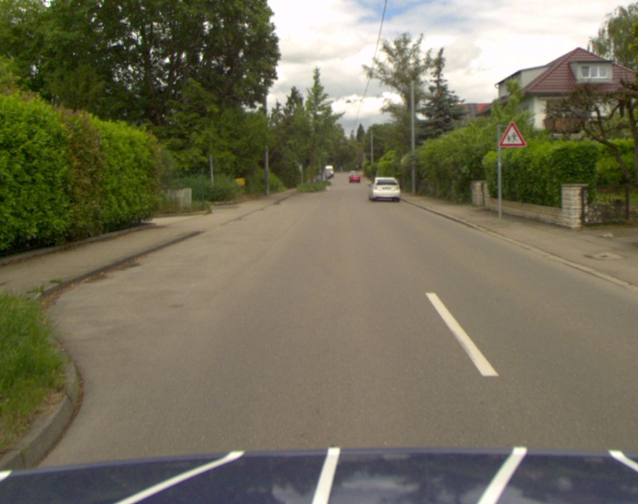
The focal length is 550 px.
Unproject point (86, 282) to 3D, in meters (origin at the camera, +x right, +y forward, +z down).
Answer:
(-3.70, 9.07, 0.43)

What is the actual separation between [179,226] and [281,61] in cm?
2108

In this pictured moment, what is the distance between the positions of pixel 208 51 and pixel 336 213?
21.2 m

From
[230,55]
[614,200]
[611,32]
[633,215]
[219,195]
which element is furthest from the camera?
[611,32]

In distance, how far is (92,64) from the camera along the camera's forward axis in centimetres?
3675

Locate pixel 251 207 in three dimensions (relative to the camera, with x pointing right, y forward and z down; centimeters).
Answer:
(-365, 2998, -255)

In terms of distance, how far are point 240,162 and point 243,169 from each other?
53cm

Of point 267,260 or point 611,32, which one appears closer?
point 267,260

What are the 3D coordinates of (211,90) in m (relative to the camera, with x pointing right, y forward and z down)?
(-8.31, 41.65, -12.58)

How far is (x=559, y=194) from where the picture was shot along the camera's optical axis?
1464 centimetres

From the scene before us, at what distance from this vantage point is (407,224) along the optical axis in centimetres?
1829

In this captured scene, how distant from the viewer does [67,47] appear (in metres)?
34.8

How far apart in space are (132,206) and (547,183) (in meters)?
11.7

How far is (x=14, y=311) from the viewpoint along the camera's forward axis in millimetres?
6402

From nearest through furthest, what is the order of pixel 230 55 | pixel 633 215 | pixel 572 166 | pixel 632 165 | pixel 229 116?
1. pixel 572 166
2. pixel 633 215
3. pixel 632 165
4. pixel 229 116
5. pixel 230 55

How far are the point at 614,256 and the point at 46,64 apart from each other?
3931 cm

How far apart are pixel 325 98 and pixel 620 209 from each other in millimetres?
41836

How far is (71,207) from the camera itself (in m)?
11.9

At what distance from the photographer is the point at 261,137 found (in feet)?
112

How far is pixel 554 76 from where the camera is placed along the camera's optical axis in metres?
38.3

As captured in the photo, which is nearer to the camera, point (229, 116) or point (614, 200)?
point (614, 200)

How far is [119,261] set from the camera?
36.6 ft

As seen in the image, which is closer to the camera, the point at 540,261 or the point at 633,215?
the point at 540,261
